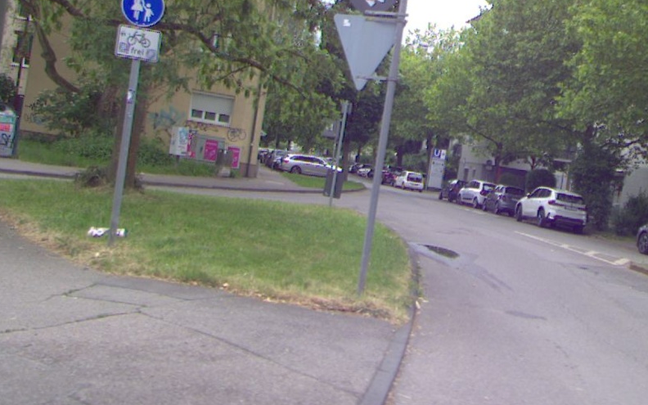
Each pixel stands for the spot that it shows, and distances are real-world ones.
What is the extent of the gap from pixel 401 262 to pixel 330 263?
2513 mm

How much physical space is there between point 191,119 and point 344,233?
23.1 m

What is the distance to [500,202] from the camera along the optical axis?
39.1 meters

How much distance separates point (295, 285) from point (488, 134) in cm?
3910

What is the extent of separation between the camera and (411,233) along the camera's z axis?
2058 centimetres

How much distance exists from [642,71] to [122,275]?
23258 mm

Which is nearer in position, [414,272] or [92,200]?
[414,272]

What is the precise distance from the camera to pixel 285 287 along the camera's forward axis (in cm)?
845

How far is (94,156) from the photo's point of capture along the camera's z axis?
3023 centimetres

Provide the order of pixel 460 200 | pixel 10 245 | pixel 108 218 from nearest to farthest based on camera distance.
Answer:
pixel 10 245
pixel 108 218
pixel 460 200

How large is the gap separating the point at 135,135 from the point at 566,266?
890 centimetres

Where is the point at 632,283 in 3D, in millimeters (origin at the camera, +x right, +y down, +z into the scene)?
(5877, 1505, 14761)

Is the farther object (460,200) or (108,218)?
(460,200)

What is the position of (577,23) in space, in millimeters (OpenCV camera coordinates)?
(9258, -6329, 28396)

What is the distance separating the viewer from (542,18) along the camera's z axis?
33450 mm

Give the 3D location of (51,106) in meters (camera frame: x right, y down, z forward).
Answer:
(-11.21, -3.92, 36.13)

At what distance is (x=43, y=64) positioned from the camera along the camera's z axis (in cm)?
3599

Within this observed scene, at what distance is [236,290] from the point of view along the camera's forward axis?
313 inches

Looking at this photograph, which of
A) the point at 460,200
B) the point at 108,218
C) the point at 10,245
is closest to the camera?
the point at 10,245

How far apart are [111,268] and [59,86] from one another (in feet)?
84.2

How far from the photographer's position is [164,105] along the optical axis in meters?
36.6

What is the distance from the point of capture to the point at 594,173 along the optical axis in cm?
3243

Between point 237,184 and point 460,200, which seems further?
point 460,200
